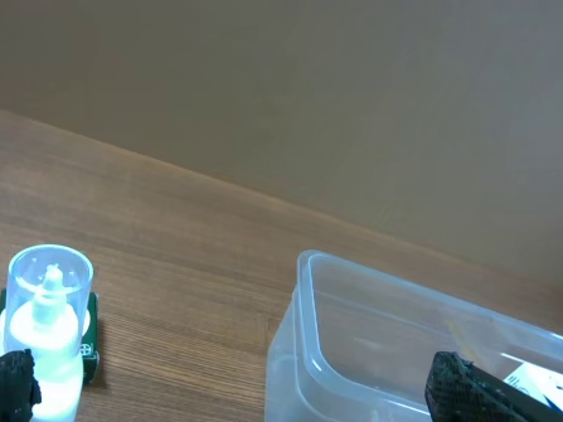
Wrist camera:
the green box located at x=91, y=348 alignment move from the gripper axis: 9.1 centimeters left and 11.3 centimeters down
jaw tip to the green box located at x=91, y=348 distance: 19.6 centimeters
